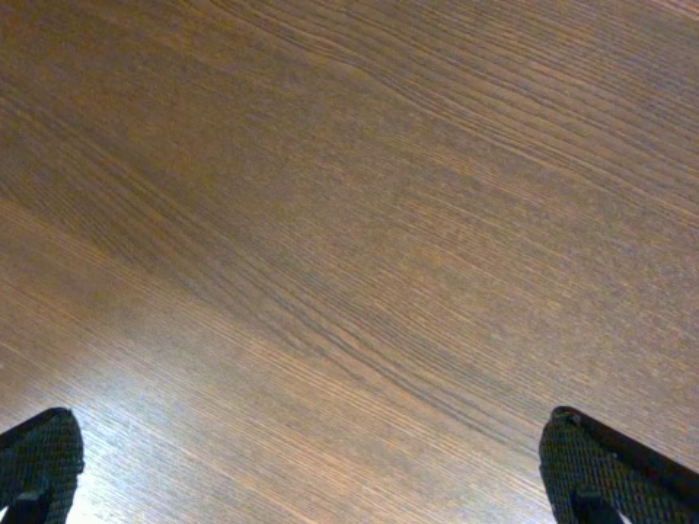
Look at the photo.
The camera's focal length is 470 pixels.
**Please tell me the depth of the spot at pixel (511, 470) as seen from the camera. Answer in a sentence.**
The depth of the spot at pixel (511, 470) is 29.8 centimeters.

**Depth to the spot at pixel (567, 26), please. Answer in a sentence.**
The depth of the spot at pixel (567, 26) is 28.7 centimeters.

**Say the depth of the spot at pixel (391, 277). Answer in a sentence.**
In this image, the depth of the spot at pixel (391, 277) is roughly 30.0 centimeters.

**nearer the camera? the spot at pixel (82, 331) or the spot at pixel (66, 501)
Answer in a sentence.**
Comparing the spot at pixel (82, 331) with the spot at pixel (66, 501), the nearer to the camera is the spot at pixel (66, 501).

